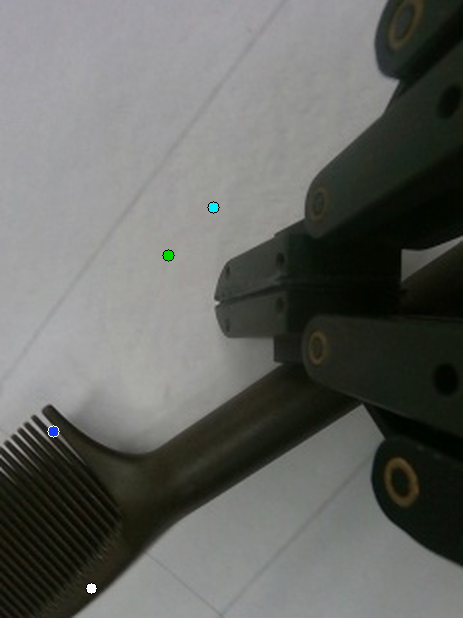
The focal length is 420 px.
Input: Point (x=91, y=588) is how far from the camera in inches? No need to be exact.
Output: 4 inches
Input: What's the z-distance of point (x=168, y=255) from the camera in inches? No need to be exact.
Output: 5 inches
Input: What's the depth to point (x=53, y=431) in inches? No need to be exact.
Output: 4 inches
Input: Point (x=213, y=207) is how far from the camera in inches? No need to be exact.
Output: 4 inches
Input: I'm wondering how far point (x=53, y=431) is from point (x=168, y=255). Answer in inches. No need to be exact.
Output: 2 inches
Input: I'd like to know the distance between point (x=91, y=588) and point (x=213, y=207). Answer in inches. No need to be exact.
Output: 4 inches
